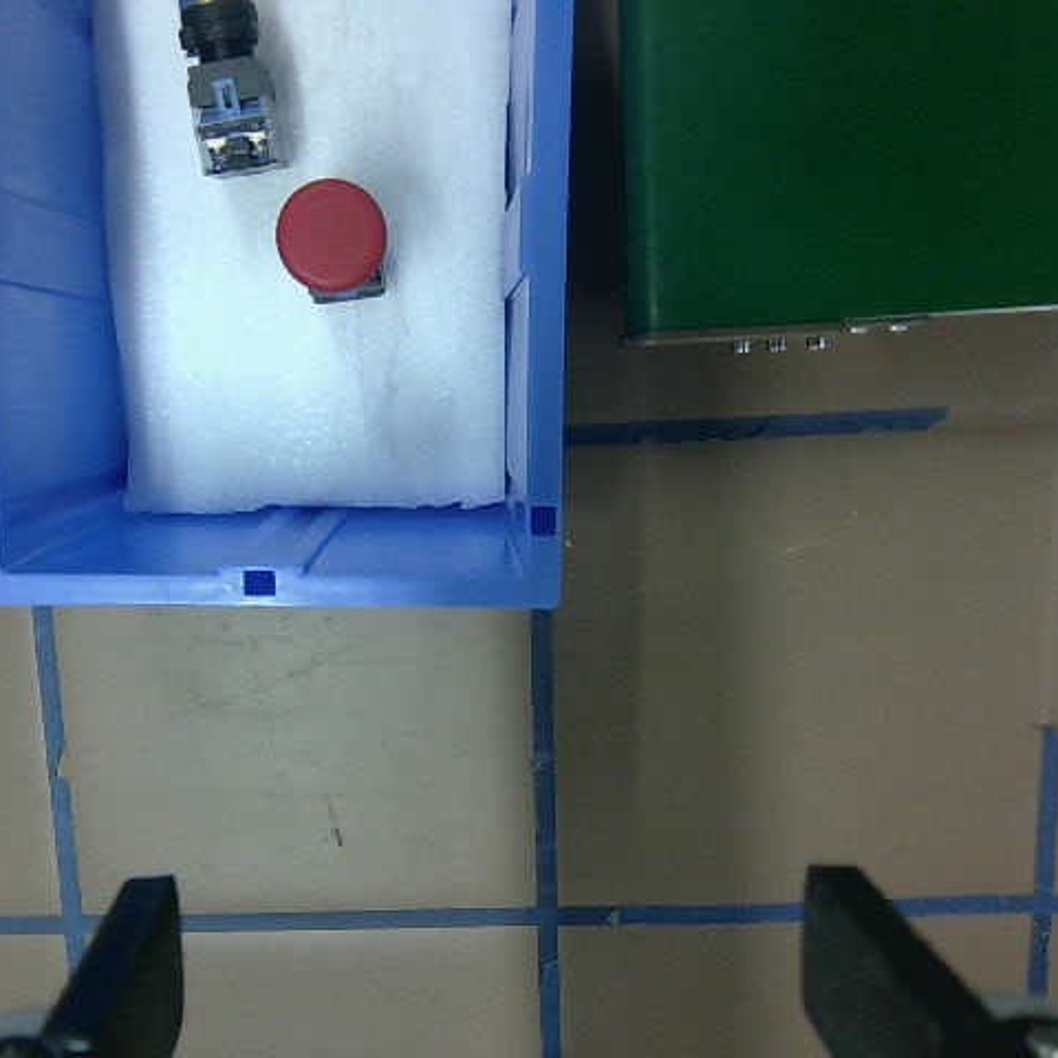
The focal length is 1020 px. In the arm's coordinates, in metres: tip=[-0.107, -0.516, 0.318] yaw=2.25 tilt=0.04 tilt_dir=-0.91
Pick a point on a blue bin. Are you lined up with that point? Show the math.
Blue bin: at (54, 538)
Where the gripper would land: (462, 577)
Offset right in the image: about -0.155 m
Offset up in the image: about 0.033 m
Image right, in the arm's axes = (cos(yaw), sin(yaw)) = (cos(2.25), sin(2.25)) = (-0.628, 0.778)
Image up, in the arm's axes = (-sin(yaw), cos(yaw)) = (-0.778, -0.628)
Move = offset right * image right + offset up * image up = -0.155 * (-0.628, 0.778) + 0.033 * (-0.778, -0.628) = (0.072, -0.141) m
Target = tip + move = (-0.107, -0.516) + (0.072, -0.141) = (-0.035, -0.657) m
Distance to move = sqrt(0.072^2 + (-0.141)^2) = 0.158 m
Lined up (within 0.02 m)? 0.158 >= 0.02, so no
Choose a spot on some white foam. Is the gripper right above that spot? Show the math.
White foam: at (270, 397)
Where the gripper would land: (462, 577)
Offset right in the image: about -0.082 m
Offset up in the image: about 0.084 m
Image right, in the arm's axes = (cos(yaw), sin(yaw)) = (cos(2.25), sin(2.25)) = (-0.628, 0.778)
Image up, in the arm's axes = (-sin(yaw), cos(yaw)) = (-0.778, -0.628)
Move = offset right * image right + offset up * image up = -0.082 * (-0.628, 0.778) + 0.084 * (-0.778, -0.628) = (-0.014, -0.117) m
Target = tip + move = (-0.107, -0.516) + (-0.014, -0.117) = (-0.121, -0.633) m
Distance to move = sqrt((-0.014)^2 + (-0.117)^2) = 0.118 m
Lined up (within 0.02 m)? 0.118 >= 0.02, so no
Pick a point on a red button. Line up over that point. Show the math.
Red button: at (333, 236)
Where the gripper would land: (462, 577)
Offset right in the image: about -0.044 m
Offset up in the image: about 0.138 m
Image right, in the arm's axes = (cos(yaw), sin(yaw)) = (cos(2.25), sin(2.25)) = (-0.628, 0.778)
Image up, in the arm's axes = (-sin(yaw), cos(yaw)) = (-0.778, -0.628)
Move = offset right * image right + offset up * image up = -0.044 * (-0.628, 0.778) + 0.138 * (-0.778, -0.628) = (-0.080, -0.121) m
Target = tip + move = (-0.107, -0.516) + (-0.080, -0.121) = (-0.187, -0.637) m
Distance to move = sqrt((-0.080)^2 + (-0.121)^2) = 0.145 m
Lined up before the move (within 0.02 m)? 0.145 >= 0.02, so no
